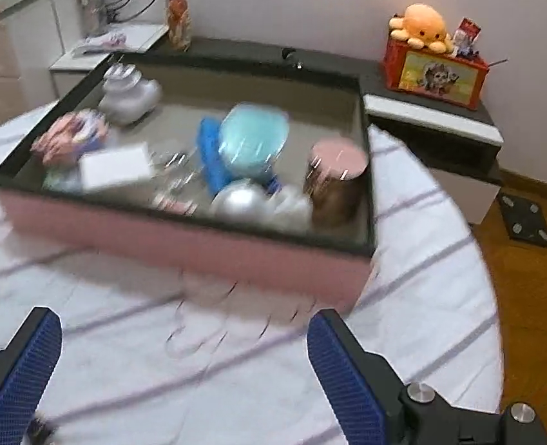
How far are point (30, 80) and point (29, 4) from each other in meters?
0.251

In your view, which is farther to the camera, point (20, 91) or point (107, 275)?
point (20, 91)

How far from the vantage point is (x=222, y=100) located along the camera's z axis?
1.382 ft

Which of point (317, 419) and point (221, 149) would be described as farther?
point (221, 149)

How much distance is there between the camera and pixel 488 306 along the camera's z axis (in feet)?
0.908

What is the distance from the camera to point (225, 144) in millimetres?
295

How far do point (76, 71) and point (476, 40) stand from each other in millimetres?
1386

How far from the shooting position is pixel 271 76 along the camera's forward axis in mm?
401

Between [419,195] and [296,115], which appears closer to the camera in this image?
[419,195]

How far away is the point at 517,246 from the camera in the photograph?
1333 millimetres

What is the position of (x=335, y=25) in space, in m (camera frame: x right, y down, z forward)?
(0.245, -0.673, 1.260)

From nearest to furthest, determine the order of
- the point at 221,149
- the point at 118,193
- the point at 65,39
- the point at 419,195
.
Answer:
the point at 118,193 → the point at 221,149 → the point at 419,195 → the point at 65,39

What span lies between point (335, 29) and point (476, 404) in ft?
4.296

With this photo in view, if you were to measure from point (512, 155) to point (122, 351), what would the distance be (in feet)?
5.691

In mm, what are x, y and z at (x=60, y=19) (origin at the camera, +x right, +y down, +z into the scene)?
(-682, -694, 1072)

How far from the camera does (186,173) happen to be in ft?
1.112

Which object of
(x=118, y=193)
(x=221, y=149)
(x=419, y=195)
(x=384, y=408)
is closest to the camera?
(x=384, y=408)

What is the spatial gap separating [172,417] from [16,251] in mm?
180

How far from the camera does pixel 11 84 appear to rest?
96.7 cm

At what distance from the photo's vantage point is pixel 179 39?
119.5 centimetres

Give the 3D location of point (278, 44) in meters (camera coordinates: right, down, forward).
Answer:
(0.041, -0.633, 1.332)

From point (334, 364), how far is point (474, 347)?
206mm

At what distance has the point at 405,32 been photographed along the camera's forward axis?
3.514 feet
